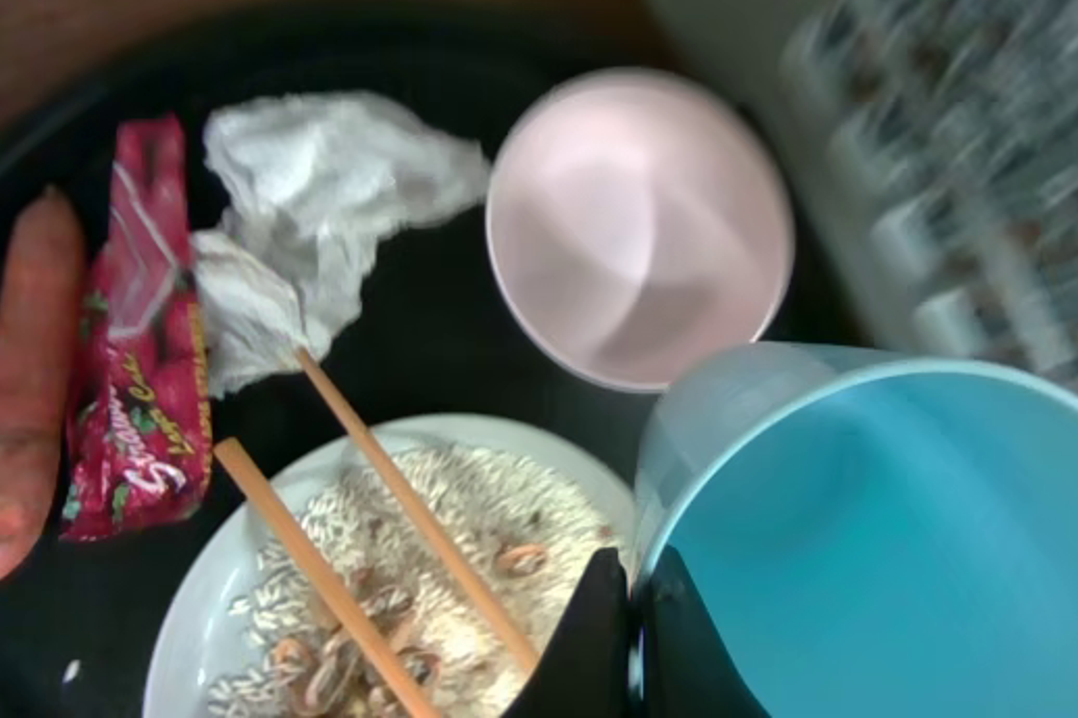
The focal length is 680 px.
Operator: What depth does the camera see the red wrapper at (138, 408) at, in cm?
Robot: From where the picture was taken, the red wrapper at (138, 408) is about 21.9 cm away.
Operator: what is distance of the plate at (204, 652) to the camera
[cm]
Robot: The plate at (204, 652) lies at roughly 23.1 cm from the camera.
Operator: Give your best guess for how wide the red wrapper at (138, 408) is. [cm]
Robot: Edge to edge, the red wrapper at (138, 408) spans 4.0 cm.
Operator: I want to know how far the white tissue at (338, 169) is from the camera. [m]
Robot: The white tissue at (338, 169) has a depth from the camera of 0.251 m.
